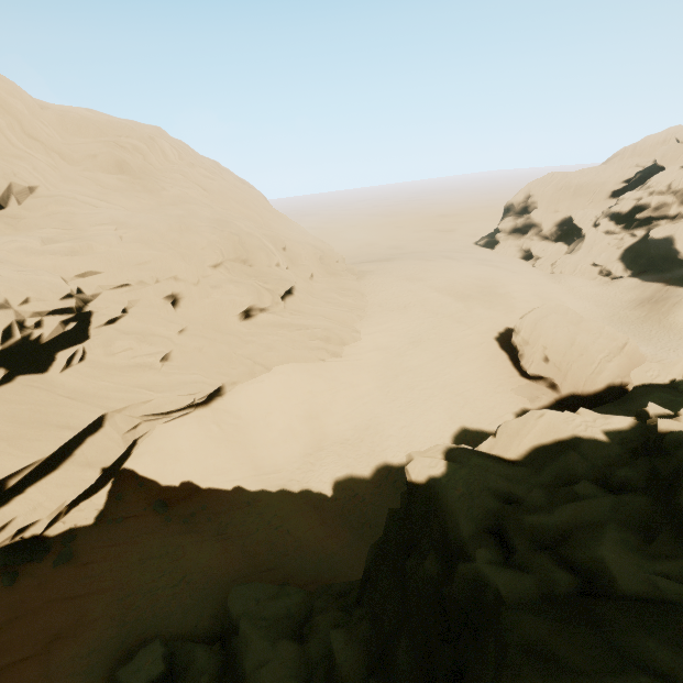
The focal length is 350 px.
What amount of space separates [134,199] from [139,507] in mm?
20259

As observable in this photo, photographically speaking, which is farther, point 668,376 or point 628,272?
point 628,272

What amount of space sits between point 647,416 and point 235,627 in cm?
1382

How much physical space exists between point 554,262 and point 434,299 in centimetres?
3530

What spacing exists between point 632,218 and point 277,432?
6464 cm

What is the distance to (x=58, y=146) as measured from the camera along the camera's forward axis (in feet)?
77.6

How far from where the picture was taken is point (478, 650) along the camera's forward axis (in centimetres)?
617

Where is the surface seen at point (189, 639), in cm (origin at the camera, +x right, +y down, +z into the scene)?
(-535, 1053, 1237)

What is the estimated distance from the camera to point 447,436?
2463 centimetres

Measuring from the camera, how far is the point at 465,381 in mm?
28931

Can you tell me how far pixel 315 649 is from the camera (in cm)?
1002

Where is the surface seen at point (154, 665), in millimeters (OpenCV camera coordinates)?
(-5825, 10124, 10919)

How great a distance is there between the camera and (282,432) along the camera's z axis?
2345cm

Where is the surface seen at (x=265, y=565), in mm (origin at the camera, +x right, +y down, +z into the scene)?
(-3400, 10088, 15757)

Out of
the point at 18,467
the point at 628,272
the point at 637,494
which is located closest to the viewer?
the point at 637,494

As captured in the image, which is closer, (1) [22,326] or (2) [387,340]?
(1) [22,326]

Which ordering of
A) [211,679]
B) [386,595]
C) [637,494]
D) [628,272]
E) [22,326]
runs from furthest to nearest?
[628,272] > [22,326] > [211,679] > [386,595] > [637,494]

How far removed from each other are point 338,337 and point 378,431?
30.6ft

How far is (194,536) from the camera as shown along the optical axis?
1648 cm

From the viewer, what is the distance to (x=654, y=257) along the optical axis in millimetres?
51953

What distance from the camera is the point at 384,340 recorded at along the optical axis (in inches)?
1291

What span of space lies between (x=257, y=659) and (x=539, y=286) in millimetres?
52483

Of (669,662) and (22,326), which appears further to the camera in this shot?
(22,326)
